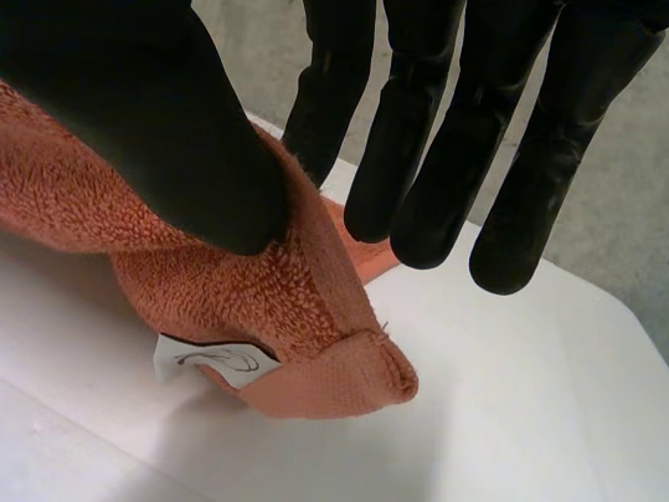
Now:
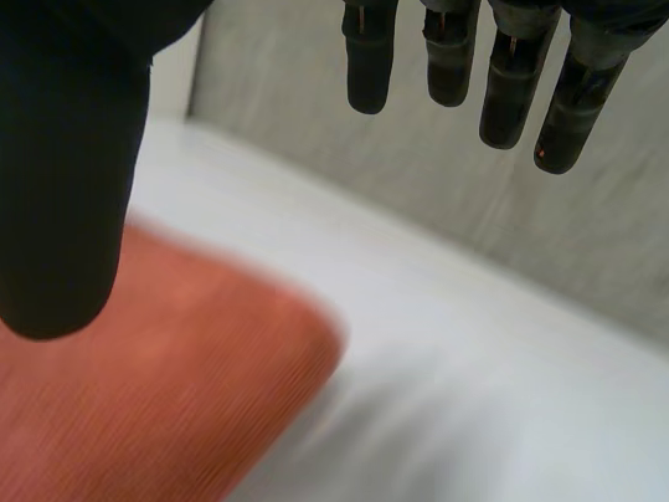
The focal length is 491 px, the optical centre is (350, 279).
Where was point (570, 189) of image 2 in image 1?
[269, 18]
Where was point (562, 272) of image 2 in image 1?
[270, 98]
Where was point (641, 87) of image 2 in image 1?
out of view
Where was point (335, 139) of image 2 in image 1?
out of view
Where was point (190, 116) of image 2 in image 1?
out of view
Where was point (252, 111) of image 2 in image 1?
out of view
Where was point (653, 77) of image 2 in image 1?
out of view
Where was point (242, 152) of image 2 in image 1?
out of view
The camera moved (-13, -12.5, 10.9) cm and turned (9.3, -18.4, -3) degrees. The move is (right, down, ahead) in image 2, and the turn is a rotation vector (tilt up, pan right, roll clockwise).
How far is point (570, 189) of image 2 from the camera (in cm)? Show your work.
Same point in image 1: (269, 18)
Lens distortion: small
Without the rotation = (269, 18) rotated by (-9.3, 18.4, 3) degrees = (439, 113)
Parallax in x = 439 - 570 = -131 px
Pixels from centre = 439 - 350 = 89 px
Depth = (focal length * move right - pixels from centre * move ahead) / parallax = (491 * (-13) - 89 * 10.9) / (-131) = (-6383 - 970.1) / (-131) = -7353.1 / (-131) = 56.1 cm
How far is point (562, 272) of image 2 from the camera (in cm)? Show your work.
Same point in image 1: (270, 98)
Lens distortion: small
Without the rotation = (270, 98) rotated by (-9.3, 18.4, 3) degrees = (437, 185)
Parallax in x = 437 - 562 = -125 px
Pixels from centre = 437 - 350 = 87 px
Depth = (focal length * move right - pixels from centre * move ahead) / parallax = (491 * (-13) - 87 * 10.9) / (-125) = (-6383 - 948.3) / (-125) = -7331.3 / (-125) = 58.7 cm
